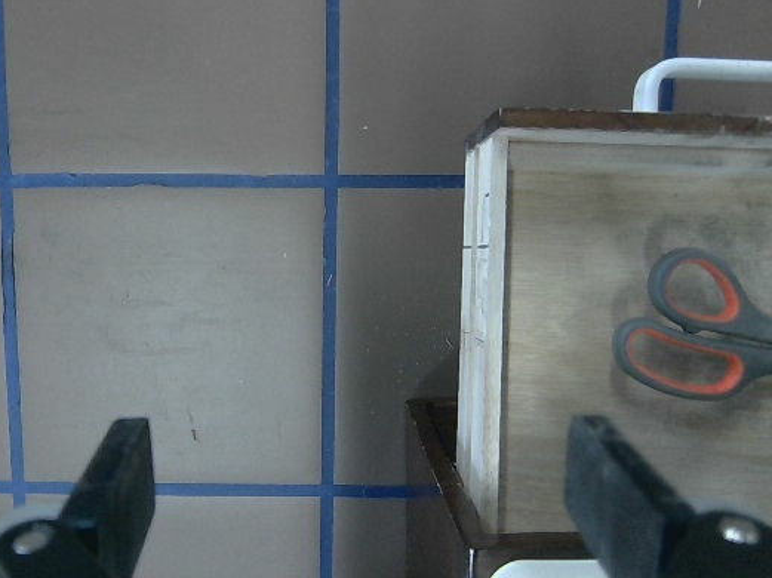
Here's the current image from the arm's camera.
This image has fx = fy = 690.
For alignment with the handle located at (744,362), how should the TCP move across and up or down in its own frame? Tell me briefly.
You'd move 229 millimeters to the right and 68 millimeters down.
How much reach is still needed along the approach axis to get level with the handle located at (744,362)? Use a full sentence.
For the fingertips to be even with the handle located at (744,362), the arm must advance 227 millimeters.
